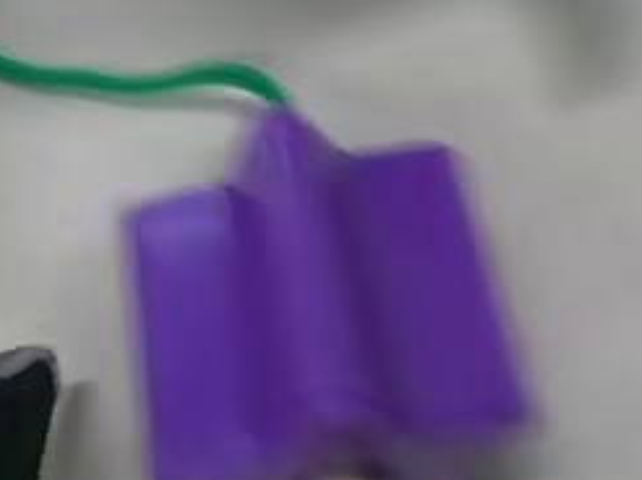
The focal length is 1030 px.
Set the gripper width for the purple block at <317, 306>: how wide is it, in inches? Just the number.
1.3
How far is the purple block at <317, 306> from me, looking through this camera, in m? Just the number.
0.088
